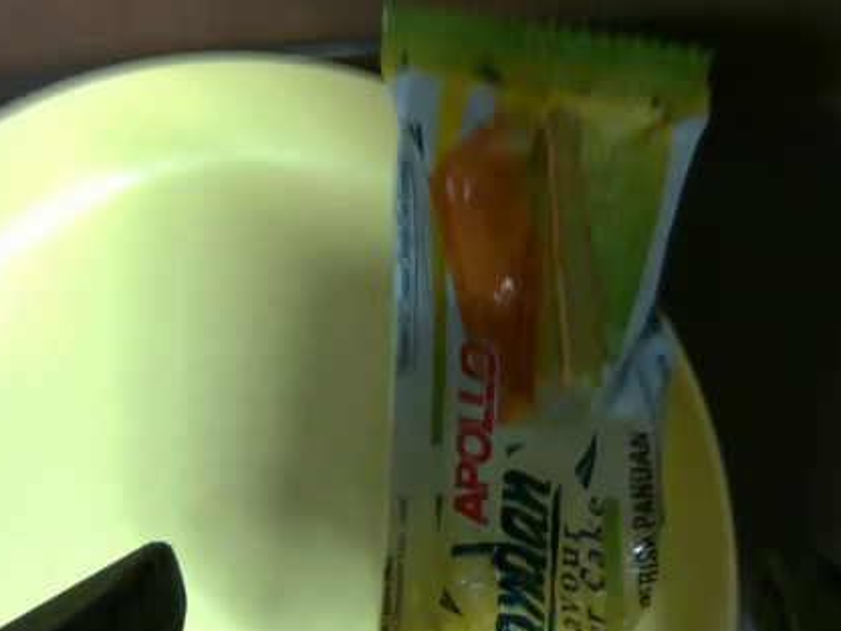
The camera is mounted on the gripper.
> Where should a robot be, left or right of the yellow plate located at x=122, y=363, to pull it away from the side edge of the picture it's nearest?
right
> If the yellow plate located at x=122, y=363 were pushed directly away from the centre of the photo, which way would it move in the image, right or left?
left
